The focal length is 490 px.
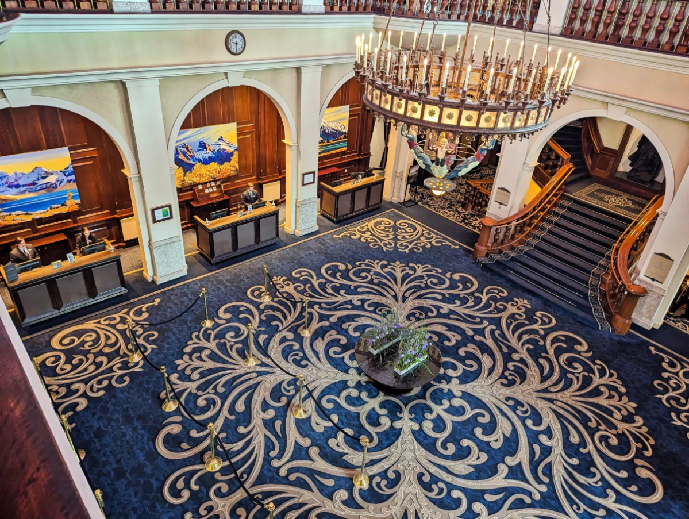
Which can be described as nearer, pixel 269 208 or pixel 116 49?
pixel 116 49

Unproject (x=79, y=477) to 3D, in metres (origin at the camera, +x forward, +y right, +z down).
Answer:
(1.18, -0.65, 0.53)

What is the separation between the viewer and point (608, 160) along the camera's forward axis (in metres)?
13.5

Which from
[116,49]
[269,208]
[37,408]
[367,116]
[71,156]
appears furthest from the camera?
[367,116]

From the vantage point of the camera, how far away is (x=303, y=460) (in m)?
6.75

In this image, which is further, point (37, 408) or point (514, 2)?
point (514, 2)

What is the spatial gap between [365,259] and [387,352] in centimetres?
378

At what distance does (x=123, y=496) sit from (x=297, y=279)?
17.7 ft

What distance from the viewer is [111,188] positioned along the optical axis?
1049 cm

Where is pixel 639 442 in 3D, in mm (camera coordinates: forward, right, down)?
(7418, 4494, 2785)

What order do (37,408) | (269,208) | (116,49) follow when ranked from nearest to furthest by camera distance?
(37,408) < (116,49) < (269,208)

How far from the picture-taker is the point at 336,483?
6.49 m

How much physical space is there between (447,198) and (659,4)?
754cm

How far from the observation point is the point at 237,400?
755cm

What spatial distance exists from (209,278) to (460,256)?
19.4 ft

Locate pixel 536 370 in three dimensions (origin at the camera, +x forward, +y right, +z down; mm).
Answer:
(8617, 3399, 1964)

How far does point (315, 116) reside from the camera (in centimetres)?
1120

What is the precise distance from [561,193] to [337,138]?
6175 mm

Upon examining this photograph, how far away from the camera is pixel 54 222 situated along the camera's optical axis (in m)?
10.1

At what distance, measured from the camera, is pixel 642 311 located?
989cm

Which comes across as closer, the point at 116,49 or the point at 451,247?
the point at 116,49

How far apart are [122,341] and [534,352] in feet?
24.4

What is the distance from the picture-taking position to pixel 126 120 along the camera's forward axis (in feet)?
28.1
